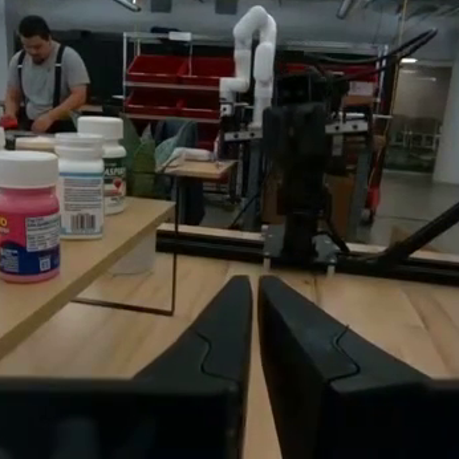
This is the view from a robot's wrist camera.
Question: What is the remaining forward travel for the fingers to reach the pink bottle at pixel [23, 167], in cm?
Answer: 14.9

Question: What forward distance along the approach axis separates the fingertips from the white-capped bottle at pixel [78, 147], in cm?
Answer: 24.2

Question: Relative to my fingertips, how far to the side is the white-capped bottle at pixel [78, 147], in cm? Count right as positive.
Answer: -12.4

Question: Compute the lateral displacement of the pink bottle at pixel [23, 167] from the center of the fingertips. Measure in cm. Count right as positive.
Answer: -12.7

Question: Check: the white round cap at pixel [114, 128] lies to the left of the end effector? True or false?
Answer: true

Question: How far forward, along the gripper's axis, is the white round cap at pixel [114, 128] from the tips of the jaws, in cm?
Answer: 32.9

